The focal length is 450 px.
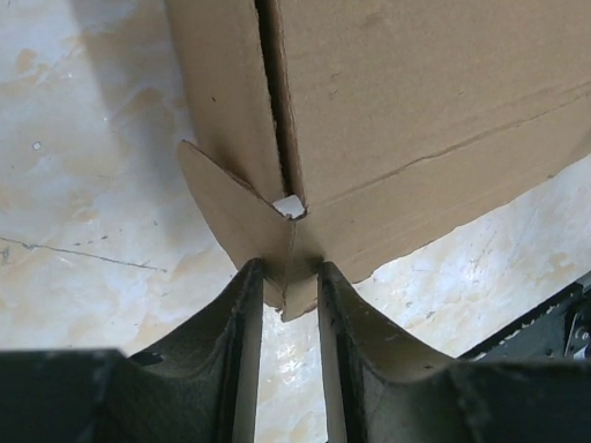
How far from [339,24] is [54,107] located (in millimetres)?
93

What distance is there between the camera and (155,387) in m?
0.043

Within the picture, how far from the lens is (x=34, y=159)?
0.144 metres

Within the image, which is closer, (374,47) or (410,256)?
(374,47)

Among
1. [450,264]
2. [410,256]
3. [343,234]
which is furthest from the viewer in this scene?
[450,264]

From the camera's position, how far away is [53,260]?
0.527ft

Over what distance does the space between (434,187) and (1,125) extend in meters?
0.141

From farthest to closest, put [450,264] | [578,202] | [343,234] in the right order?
1. [578,202]
2. [450,264]
3. [343,234]

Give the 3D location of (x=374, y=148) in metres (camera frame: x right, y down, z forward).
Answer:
(0.023, -0.021, 0.131)

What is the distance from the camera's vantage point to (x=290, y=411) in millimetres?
270

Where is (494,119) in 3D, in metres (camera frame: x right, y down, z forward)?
(0.069, -0.035, 0.155)

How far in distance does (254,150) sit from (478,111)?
0.080m

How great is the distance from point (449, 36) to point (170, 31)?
8.9 cm

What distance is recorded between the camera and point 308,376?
26.6cm

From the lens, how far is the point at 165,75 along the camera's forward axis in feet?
0.505

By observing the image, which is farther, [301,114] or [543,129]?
[543,129]

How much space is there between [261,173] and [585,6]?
5.25 inches

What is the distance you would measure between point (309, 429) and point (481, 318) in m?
0.157

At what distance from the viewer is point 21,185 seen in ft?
0.476

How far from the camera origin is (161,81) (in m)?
0.154

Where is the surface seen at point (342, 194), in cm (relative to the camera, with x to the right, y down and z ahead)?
(1.4, -0.8, 13.1)

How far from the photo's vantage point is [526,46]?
0.149 meters

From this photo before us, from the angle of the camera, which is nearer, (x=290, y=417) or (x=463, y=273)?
(x=290, y=417)
